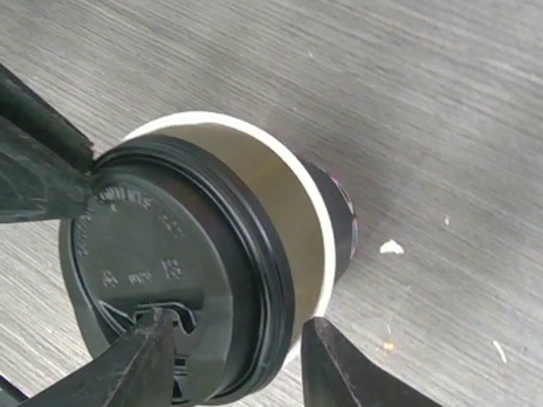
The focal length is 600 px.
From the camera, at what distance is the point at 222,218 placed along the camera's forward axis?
0.16 metres

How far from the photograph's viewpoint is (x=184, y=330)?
16.8 cm

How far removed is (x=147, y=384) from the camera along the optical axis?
0.10 m

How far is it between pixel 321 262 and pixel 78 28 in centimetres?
22.1

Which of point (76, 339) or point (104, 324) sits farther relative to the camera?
point (76, 339)

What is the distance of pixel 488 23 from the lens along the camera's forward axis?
0.849ft

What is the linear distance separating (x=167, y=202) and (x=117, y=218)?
0.071 feet

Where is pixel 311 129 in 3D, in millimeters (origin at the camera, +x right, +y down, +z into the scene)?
(19, -34, 285)

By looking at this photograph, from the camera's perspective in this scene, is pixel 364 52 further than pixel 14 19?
No

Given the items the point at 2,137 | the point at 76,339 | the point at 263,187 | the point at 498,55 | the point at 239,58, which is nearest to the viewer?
the point at 2,137

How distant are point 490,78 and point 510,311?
0.328ft

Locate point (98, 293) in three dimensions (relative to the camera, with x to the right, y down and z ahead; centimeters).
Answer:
(-5.5, 2.9, 18.5)

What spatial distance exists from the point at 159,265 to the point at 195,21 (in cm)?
17.2

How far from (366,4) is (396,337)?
0.499ft

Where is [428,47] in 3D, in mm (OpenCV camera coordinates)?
(68, -67, 267)

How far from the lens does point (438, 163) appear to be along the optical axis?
0.875 ft

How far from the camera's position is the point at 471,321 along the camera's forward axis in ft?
0.86

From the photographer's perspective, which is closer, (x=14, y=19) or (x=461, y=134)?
(x=461, y=134)

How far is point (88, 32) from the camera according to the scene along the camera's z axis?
32.5 cm

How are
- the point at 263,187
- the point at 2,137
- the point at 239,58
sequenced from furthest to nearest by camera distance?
the point at 239,58 > the point at 263,187 > the point at 2,137

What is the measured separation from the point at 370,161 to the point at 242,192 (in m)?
0.12

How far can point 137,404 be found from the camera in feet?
0.31

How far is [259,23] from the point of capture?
29.3 centimetres
